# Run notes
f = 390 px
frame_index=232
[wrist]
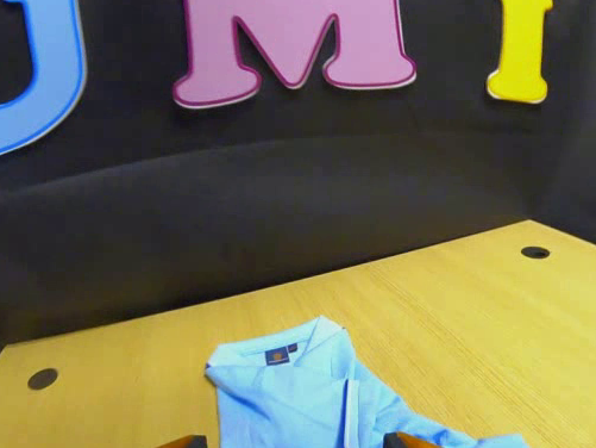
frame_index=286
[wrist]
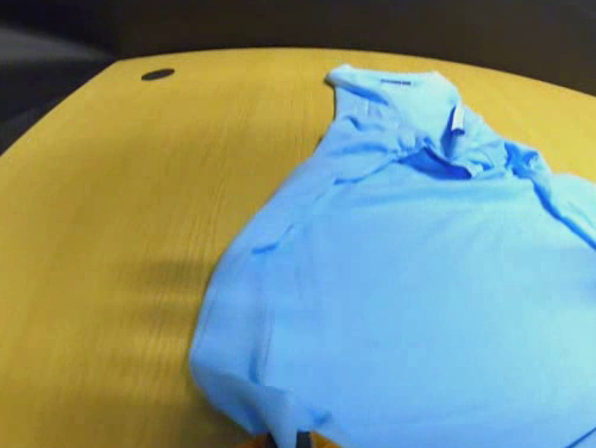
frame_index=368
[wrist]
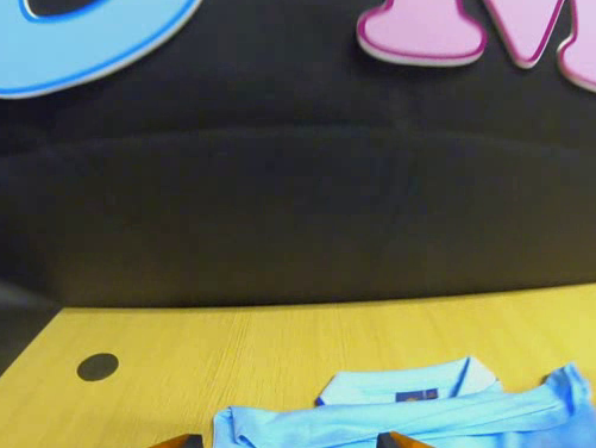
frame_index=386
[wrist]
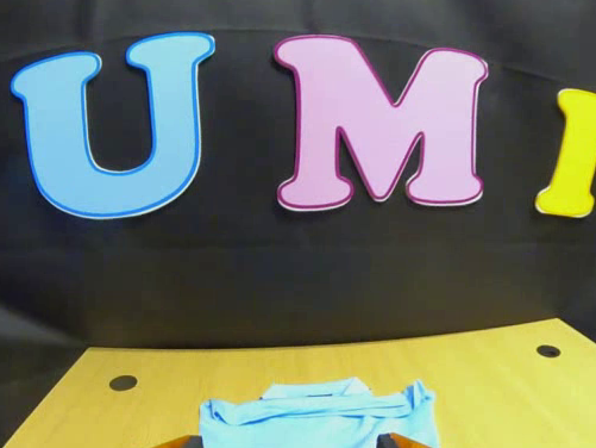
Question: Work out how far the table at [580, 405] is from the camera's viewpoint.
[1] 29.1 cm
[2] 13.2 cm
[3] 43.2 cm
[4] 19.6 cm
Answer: 3

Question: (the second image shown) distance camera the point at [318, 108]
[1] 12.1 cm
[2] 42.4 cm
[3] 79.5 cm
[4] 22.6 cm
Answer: 2

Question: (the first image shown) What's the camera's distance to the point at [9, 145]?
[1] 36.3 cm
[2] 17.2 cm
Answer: 1

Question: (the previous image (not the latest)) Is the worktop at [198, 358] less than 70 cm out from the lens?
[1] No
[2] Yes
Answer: 2

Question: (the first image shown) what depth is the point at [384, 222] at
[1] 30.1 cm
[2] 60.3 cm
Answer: 2

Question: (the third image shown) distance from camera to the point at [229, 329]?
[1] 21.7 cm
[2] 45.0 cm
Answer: 2

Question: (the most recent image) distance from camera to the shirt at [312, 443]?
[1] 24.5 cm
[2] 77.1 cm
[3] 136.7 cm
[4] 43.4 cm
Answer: 4

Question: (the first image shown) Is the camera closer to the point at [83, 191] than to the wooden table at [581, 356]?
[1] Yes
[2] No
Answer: 2

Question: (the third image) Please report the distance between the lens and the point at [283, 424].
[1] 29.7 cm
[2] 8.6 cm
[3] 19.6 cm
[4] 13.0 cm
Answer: 1

